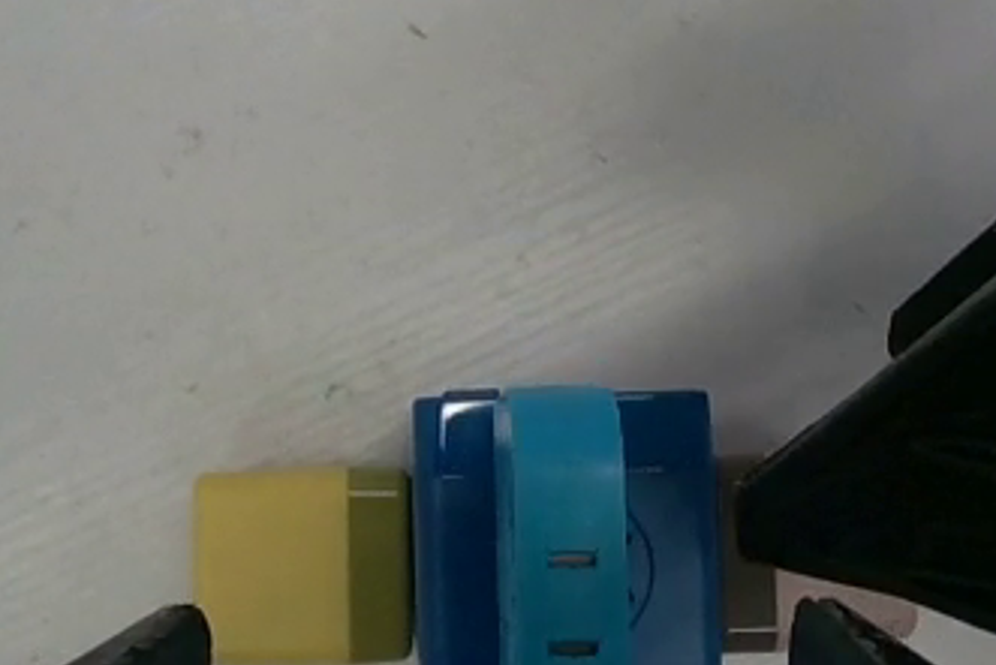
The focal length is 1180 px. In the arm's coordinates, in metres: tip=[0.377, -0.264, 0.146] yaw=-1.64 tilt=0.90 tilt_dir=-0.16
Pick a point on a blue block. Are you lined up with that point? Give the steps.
Blue block: at (663, 425)
Going straight down, the gripper lands at: (489, 597)
Error right in the picture: about 0.037 m
Error up in the picture: about 0.028 m
Picture right, in the arm's axes = (cos(yaw), sin(yaw)) = (cos(-1.64), sin(-1.64)) = (-0.069, -0.998)
Picture up, in the arm's axes = (-sin(yaw), cos(yaw)) = (0.998, -0.069)
Move = error right * picture right + error up * picture up = 0.037 * (-0.069, -0.998) + 0.028 * (0.998, -0.069) = (0.025, -0.039) m
Target = tip + move = (0.377, -0.264) + (0.025, -0.039) = (0.402, -0.303) m
Length of the move = sqrt(0.025^2 + (-0.039)^2) = 0.046 m
Lined up (within 0.02 m)? 0.046 >= 0.02, so no
